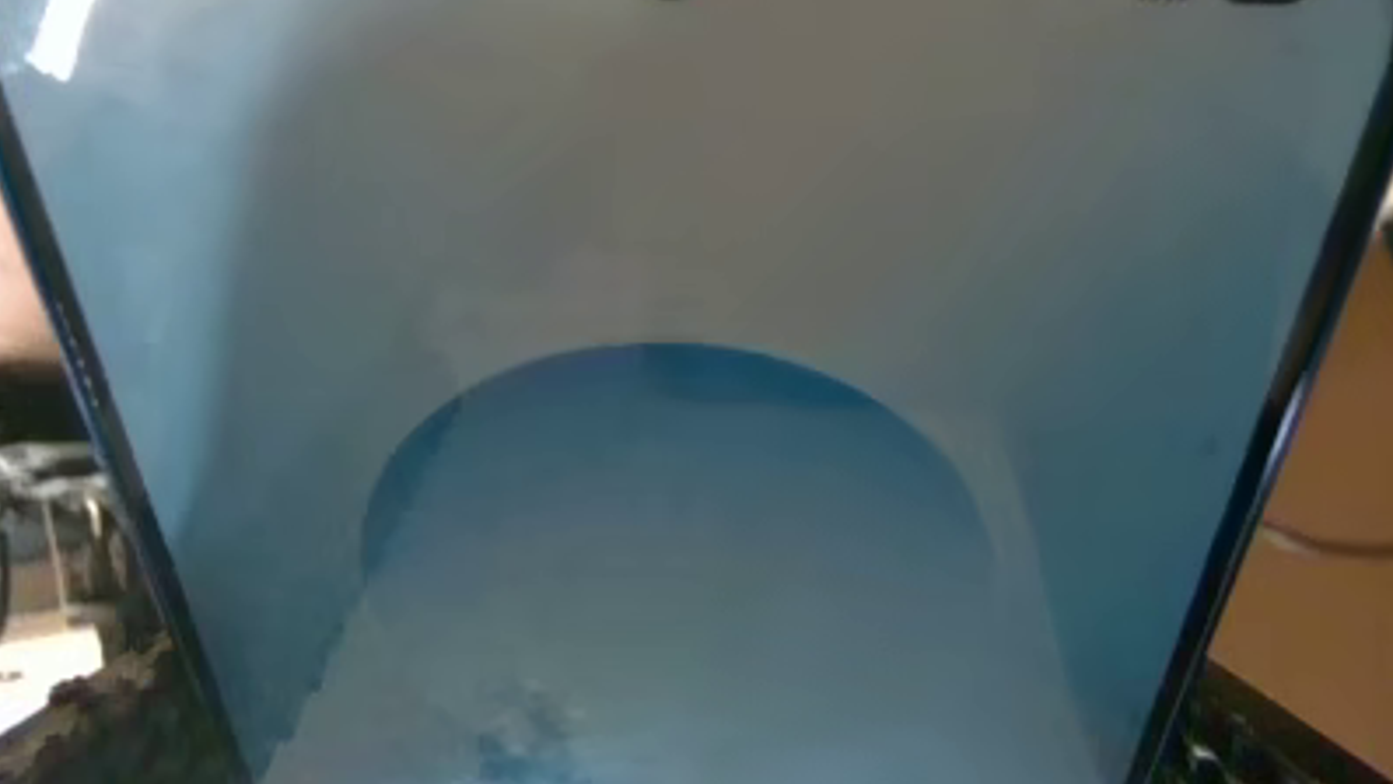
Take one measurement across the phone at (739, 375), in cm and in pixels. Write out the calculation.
True span ≈ 7.6 cm
Opposite edges: (73, 372), (1308, 379)
Span in the image = sqrt((1308 - 73)^2 + (379 - 372)^2) = 1235 px
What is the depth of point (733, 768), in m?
0.089
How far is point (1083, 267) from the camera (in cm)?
6.4
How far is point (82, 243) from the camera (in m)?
0.066
